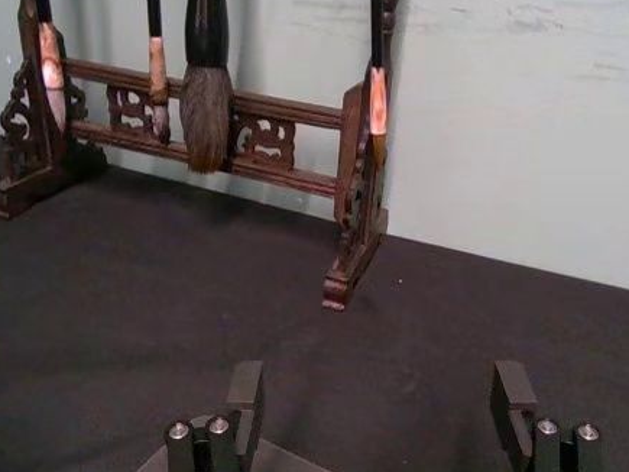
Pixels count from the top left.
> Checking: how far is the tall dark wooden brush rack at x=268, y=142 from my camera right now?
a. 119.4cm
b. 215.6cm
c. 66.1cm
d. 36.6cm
d. 36.6cm
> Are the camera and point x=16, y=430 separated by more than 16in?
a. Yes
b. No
b. No
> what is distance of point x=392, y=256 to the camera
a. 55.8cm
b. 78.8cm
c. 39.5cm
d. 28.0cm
c. 39.5cm
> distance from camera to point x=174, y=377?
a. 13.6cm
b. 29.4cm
b. 29.4cm
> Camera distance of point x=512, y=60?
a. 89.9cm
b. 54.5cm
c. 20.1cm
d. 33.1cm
d. 33.1cm
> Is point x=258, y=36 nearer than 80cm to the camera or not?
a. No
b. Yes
b. Yes
